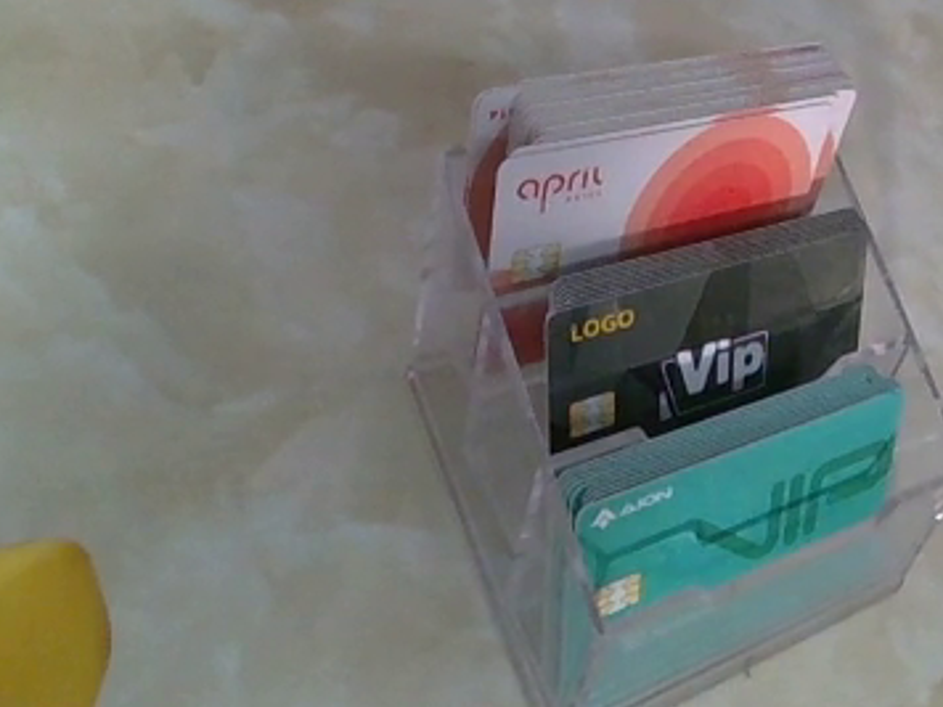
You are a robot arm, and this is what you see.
In the eye-in-hand camera, how far vertically is the holder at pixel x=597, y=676 from the gripper's approach line? Round it. Write numbers in words.
=> Ten centimetres down
Distance the end effector must still advance to draw even with the holder? Round it. Write numbers in words.
=> Eight centimetres
